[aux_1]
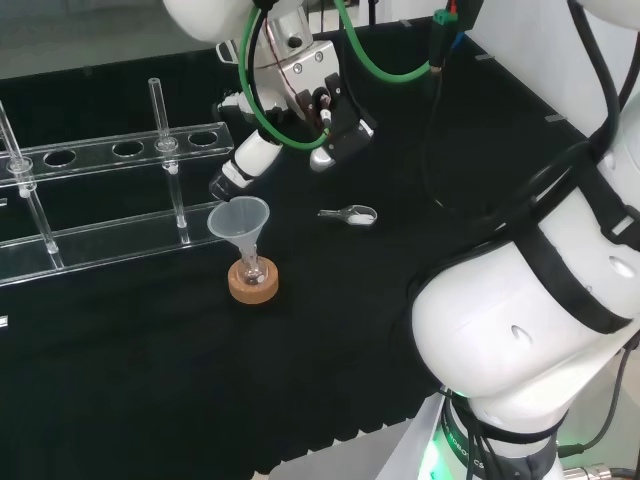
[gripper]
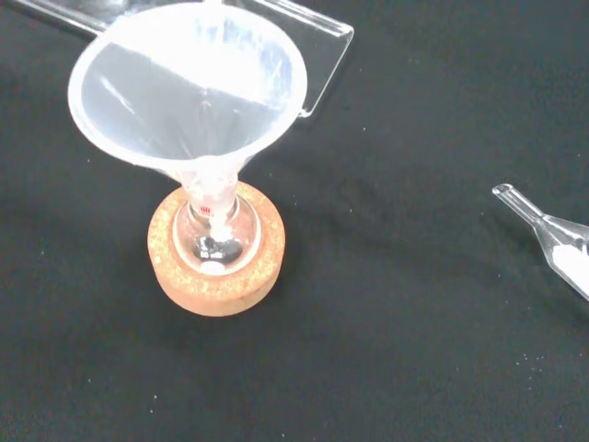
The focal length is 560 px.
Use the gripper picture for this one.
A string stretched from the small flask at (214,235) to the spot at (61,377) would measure 11.3 cm.
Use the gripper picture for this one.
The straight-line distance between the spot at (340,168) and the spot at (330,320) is 11.0 cm.
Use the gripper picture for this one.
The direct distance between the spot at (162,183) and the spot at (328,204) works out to 11.0 cm.
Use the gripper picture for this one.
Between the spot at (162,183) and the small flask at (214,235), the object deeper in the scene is the spot at (162,183).
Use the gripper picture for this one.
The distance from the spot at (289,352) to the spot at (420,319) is 8.4 cm.
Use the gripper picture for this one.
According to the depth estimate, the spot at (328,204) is 37.7 cm from the camera.
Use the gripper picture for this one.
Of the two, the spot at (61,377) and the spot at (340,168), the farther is the spot at (340,168).
